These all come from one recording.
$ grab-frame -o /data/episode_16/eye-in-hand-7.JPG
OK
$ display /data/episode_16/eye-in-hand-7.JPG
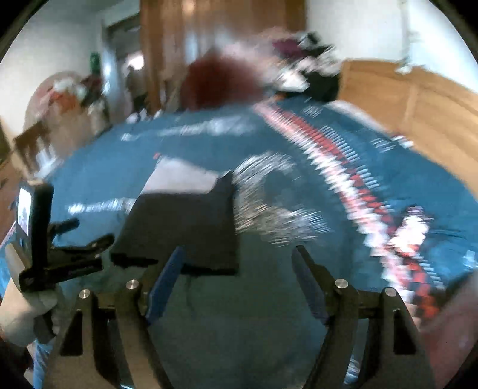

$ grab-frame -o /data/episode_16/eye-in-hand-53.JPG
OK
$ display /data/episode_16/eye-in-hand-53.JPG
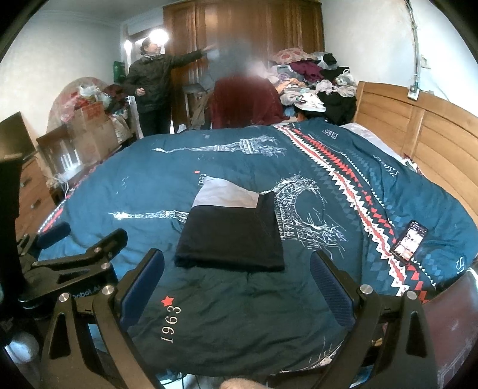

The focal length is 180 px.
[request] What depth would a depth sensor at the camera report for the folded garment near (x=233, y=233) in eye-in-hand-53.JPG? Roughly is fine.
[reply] 18 in
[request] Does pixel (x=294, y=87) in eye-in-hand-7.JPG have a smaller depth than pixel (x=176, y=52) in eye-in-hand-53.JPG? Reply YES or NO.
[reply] YES
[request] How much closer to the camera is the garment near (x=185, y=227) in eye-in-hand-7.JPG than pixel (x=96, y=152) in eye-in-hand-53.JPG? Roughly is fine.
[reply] 38 in
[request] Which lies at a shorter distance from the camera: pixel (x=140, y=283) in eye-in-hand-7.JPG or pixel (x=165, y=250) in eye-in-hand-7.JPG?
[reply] pixel (x=140, y=283) in eye-in-hand-7.JPG
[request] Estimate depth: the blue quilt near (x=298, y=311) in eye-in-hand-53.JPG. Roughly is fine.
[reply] 12 in
